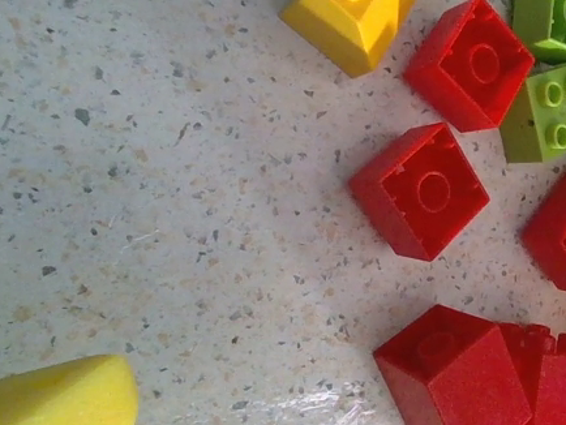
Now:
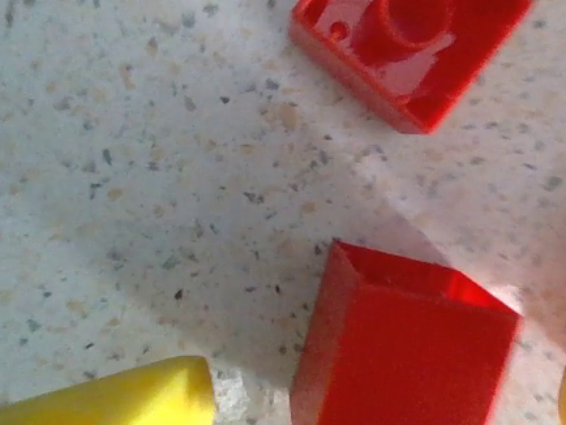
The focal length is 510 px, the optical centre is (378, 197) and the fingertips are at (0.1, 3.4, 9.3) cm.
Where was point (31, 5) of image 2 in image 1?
[197, 129]
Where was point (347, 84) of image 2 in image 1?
[373, 218]
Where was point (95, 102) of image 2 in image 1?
[218, 198]
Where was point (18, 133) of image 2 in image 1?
[163, 208]
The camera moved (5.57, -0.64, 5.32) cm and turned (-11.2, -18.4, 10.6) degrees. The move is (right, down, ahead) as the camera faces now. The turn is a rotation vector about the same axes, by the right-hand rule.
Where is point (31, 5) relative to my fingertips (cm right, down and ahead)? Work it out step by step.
In image 1: (197, 129)
Lens distortion: small
With the camera's turn undone = (197, 129) rotated by (11.2, 18.4, -10.6) degrees = (346, 50)
Parallax in x = 346 - 31 = 315 px
Pixels from centre = 346 - 378 = -32 px
Depth = (focal length · move right - pixels from centre · move ahead) / parallax = (510 · 5.57 - (-32) · 5.32) / 315 = (2840.7 - (-170.24)) / 315 = 3010.94 / 315 = 9.6 cm
Right of the camera = (x - centre x) · depth / focal length = (31 - 378) · 9.6 / 510 = -6.5 cm
Down from the camera = (y - centre y) · depth / focal length = (5 - 197) · 9.6 / 510 = -3.6 cm
From the fingertips = (right, down, depth) - fingertips = (-6.5, -3.6, 9.6) - (0.1, 3.4, 9.3) = (-6.6, -7.0, 0.3) cm
Between the fingers? no
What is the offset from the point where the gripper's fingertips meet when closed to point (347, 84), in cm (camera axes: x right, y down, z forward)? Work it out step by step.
In image 1: (373, 218)
Lens distortion: small
With the camera's turn undone = (373, 218) rotated by (11.2, 18.4, -10.6) degrees = (537, 100)
Parallax in x = 537 - 347 = 190 px
Pixels from centre = 537 - 378 = 159 px
Depth = (focal length · move right - pixels from centre · move ahead) / parallax = (510 · 5.57 - 159 · 5.32) / 190 = (2840.7 - 845.88) / 190 = 1994.82 / 190 = 10.5 cm
Right of the camera = (x - centre x) · depth / focal length = (347 - 378) · 10.5 / 510 = -0.6 cm
Down from the camera = (y - centre y) · depth / focal length = (84 - 197) · 10.5 / 510 = -2.3 cm
From the fingertips = (right, down, depth) - fingertips = (-0.6, -2.3, 10.5) - (0.1, 3.4, 9.3) = (-0.7, -5.7, 1.2) cm
Between the fingers? no
